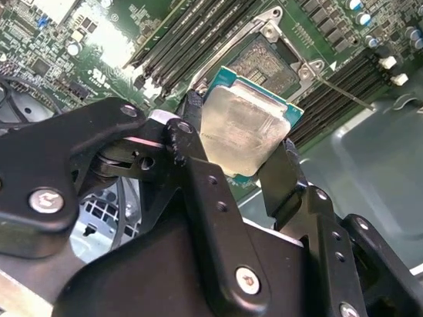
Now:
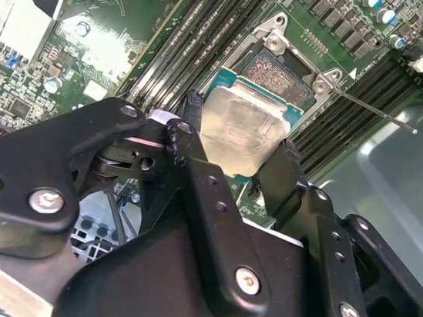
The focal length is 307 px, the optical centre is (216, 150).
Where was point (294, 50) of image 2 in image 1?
[286, 39]
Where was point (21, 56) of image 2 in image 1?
[50, 19]
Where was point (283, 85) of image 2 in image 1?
[274, 69]
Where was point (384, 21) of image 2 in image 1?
[361, 22]
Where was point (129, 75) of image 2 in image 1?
[144, 45]
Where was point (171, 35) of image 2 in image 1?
[183, 15]
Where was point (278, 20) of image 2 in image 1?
[274, 12]
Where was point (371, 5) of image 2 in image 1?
[352, 7]
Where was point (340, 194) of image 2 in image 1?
[315, 173]
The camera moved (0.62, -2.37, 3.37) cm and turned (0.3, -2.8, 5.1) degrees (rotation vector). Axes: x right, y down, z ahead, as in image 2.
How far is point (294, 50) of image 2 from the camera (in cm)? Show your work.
In image 1: (286, 39)
Lens distortion: small
Without the rotation = (286, 39) rotated by (-0.3, 2.8, -5.1) degrees = (292, 33)
Parallax in y = 33 - 50 = -17 px
Pixels from centre = 33 - 150 = -117 px
Depth = (focal length * move down - pixels from centre * move ahead) / parallax = (307 * (-2.37) - (-117) * 3.37) / (-17) = (-727.59 - (-394.29)) / (-17) = -333.3 / (-17) = 19.6 cm
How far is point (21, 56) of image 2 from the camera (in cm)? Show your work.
In image 1: (50, 19)
Lens distortion: small
Without the rotation = (50, 19) rotated by (-0.3, 2.8, -5.1) degrees = (59, 38)
Parallax in x = 59 - 21 = 38 px
Pixels from centre = 59 - 216 = -157 px
Depth = (focal length * move right - pixels from centre * move ahead) / parallax = (307 * 0.62 - (-157) * 3.37) / 38 = (190.34 - (-529.09)) / 38 = 719.43 / 38 = 18.9 cm
